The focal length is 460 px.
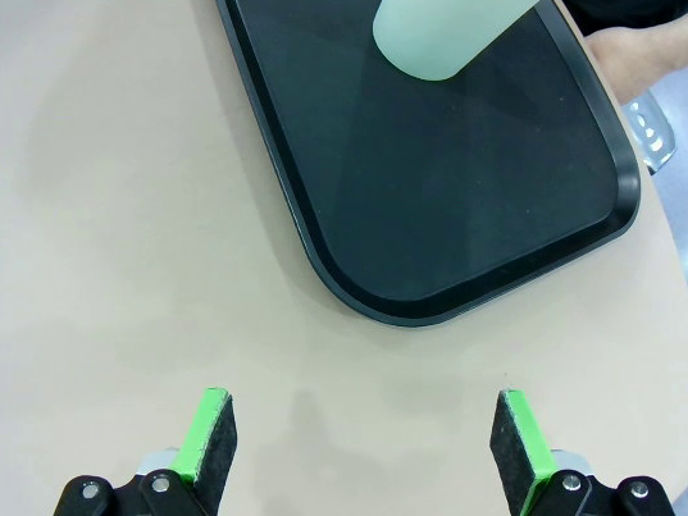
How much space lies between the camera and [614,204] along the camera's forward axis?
0.988 feet

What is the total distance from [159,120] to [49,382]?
5.96 inches

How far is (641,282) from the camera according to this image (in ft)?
0.966

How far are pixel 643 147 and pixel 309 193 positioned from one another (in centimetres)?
101.3

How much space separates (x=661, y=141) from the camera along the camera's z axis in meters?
0.940

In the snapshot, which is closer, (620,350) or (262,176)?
(262,176)

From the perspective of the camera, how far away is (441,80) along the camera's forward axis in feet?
0.919

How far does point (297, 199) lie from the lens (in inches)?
9.12

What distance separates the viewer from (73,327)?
205mm

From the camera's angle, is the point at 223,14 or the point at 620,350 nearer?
the point at 223,14

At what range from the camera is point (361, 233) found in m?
0.247

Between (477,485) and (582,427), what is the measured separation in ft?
0.279

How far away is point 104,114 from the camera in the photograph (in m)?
0.228

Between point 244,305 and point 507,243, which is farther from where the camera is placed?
point 507,243

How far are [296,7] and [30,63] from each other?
0.174 meters

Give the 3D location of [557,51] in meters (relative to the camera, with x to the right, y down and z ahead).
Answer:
(0.170, -0.167, 0.318)

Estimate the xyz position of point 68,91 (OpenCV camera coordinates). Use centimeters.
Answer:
(-16.1, -9.7, 22.4)
